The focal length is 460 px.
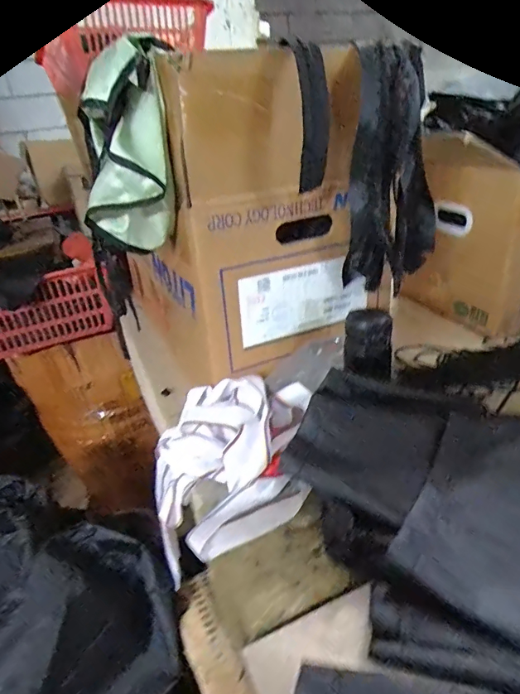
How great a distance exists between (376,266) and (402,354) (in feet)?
0.661

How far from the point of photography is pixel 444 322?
35.31 inches

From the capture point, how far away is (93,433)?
4.014 ft

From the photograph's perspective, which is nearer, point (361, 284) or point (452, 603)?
point (452, 603)

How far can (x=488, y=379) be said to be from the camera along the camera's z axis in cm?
71.9

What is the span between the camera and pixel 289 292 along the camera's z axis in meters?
0.636

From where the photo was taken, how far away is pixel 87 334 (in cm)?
108.7

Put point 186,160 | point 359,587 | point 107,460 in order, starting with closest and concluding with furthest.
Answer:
point 359,587 → point 186,160 → point 107,460

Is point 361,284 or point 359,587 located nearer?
point 359,587

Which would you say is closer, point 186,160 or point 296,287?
point 186,160

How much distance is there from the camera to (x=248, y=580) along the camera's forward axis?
457 mm

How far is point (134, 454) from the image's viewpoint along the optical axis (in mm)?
1326

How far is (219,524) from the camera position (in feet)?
1.686

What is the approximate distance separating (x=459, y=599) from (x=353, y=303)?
1.334ft

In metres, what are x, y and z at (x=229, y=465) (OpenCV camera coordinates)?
(-0.037, 0.144, 0.561)

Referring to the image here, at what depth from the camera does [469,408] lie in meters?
0.589

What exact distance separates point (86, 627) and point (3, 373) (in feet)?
2.153

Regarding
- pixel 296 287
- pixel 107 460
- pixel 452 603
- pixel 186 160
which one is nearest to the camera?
pixel 452 603

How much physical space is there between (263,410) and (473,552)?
0.948 feet

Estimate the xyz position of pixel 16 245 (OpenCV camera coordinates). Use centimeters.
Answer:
(-81.2, -33.8, 154.0)

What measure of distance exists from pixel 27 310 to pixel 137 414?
384 mm

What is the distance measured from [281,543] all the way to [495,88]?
897 millimetres

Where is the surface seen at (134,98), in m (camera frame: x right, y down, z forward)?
(-0.136, -0.268, 0.500)
